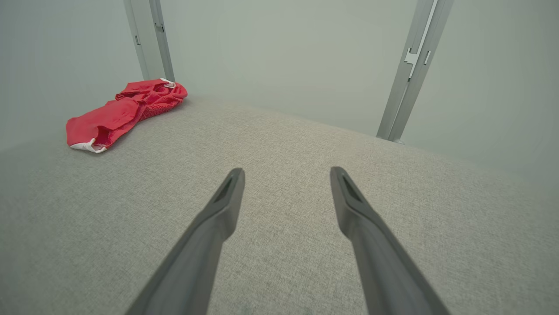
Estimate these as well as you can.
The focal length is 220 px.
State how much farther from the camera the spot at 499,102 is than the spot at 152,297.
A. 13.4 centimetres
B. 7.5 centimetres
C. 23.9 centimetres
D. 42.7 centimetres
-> D. 42.7 centimetres
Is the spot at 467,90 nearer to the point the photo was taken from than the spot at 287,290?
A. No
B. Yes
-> A. No
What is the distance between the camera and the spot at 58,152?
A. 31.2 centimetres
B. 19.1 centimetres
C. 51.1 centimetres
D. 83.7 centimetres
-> A. 31.2 centimetres
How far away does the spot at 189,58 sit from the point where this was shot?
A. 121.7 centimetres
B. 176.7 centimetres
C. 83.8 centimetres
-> C. 83.8 centimetres
